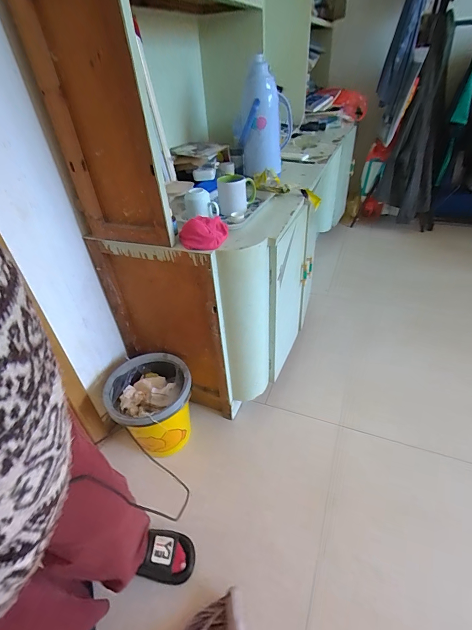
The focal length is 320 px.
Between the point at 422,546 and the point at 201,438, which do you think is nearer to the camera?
the point at 422,546

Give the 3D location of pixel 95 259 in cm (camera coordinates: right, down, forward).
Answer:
(-40.3, -15.8, 92.7)

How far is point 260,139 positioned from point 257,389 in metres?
0.833

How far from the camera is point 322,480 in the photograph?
1027 millimetres

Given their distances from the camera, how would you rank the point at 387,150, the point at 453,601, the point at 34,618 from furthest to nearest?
the point at 387,150, the point at 453,601, the point at 34,618

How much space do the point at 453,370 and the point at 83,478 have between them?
1.501 meters

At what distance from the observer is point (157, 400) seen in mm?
1028

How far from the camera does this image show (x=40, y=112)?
2.314 feet

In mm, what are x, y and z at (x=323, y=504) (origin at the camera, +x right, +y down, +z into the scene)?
(264, 572, 976)

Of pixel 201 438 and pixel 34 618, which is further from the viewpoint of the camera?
pixel 201 438

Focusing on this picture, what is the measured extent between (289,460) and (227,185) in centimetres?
89.2

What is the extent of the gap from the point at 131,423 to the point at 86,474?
42.7 centimetres

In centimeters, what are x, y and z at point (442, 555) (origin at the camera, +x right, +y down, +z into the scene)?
(53.7, 62.5, 84.1)

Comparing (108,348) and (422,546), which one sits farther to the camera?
(108,348)

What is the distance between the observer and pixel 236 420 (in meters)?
1.175

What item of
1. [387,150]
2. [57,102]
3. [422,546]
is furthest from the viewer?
[387,150]

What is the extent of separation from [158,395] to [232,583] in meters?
0.531

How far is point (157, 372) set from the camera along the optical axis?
3.602 ft

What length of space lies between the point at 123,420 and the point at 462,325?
5.257 feet

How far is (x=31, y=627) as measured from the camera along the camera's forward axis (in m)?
0.564

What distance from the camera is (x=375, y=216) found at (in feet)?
7.519

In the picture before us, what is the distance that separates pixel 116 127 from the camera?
2.226 ft

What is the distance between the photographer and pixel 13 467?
0.182m
